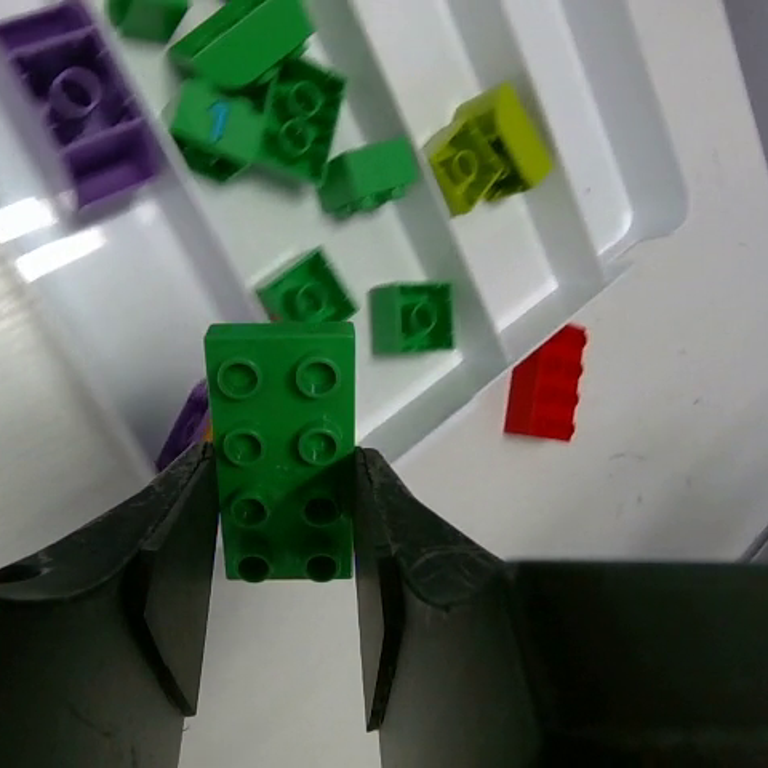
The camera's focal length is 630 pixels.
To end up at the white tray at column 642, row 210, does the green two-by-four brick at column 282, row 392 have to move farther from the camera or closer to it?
Farther
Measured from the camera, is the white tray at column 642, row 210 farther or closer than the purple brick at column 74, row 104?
Farther
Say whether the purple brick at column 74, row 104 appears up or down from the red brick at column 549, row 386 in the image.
Up
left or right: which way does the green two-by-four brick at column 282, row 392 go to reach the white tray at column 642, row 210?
Right
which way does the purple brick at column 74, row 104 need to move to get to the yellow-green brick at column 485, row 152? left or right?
Right
